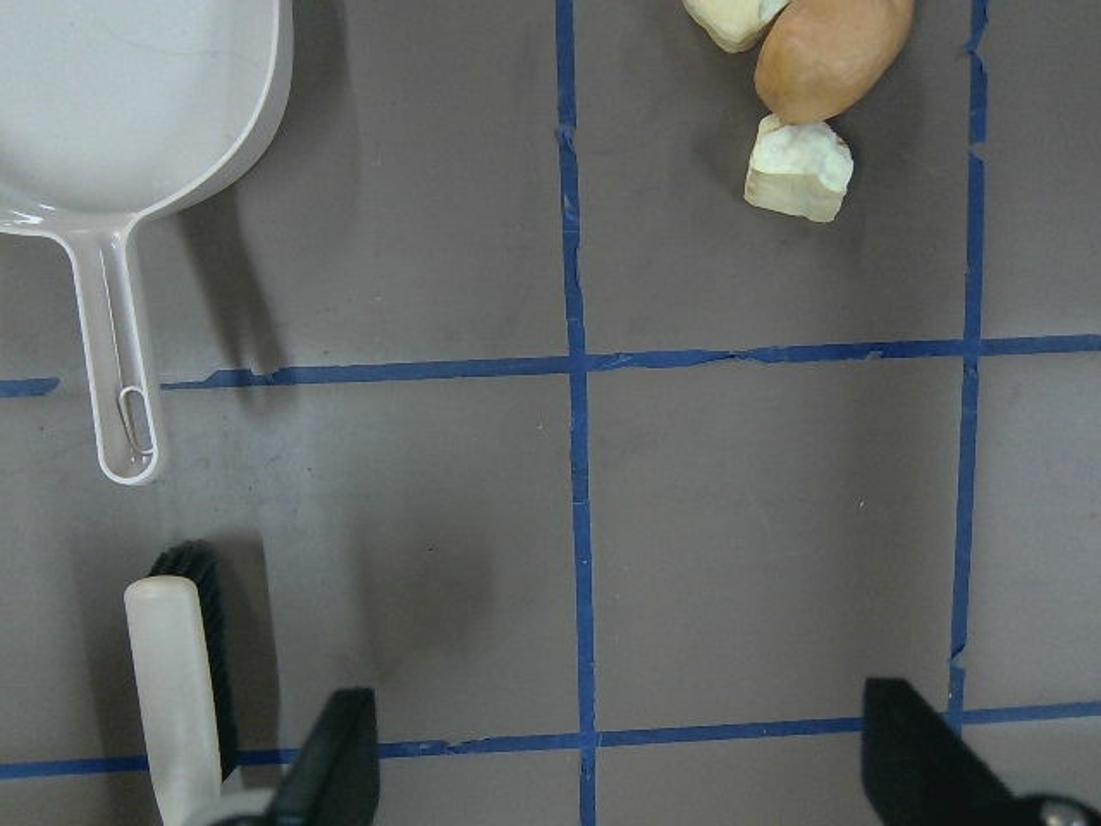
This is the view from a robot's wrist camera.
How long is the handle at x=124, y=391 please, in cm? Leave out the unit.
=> 13.2
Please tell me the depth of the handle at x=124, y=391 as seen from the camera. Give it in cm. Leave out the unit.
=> 39.2
